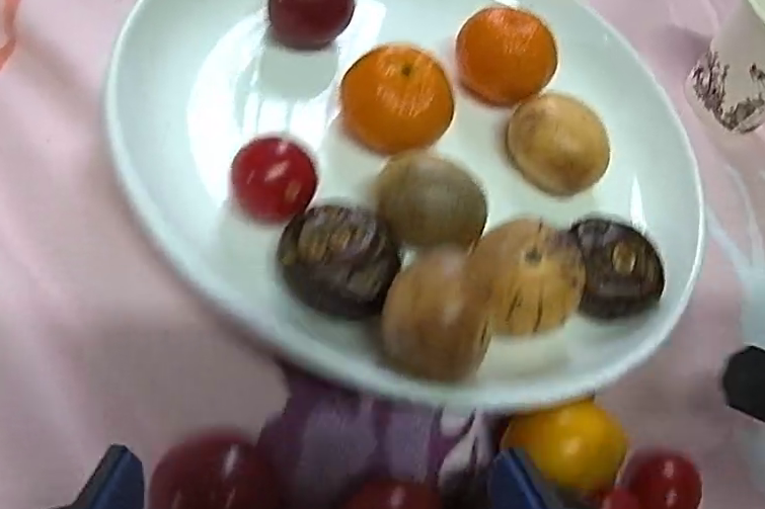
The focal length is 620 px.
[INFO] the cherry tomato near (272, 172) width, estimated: 29 millimetres
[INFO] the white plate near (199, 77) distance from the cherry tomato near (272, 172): 73 millimetres
